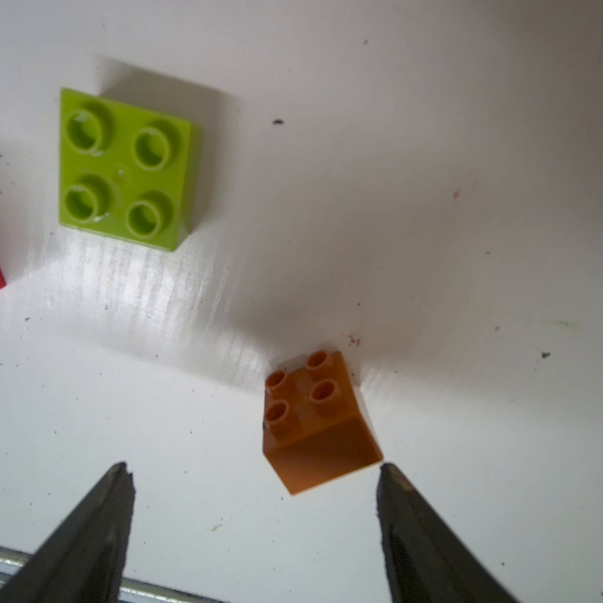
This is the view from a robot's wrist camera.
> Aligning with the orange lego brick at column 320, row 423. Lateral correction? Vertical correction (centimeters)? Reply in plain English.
1.9 centimeters to the right and 1.3 centimeters up should do it.
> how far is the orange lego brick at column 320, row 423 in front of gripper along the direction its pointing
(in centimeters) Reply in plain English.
1.0 centimeters along the approach axis.
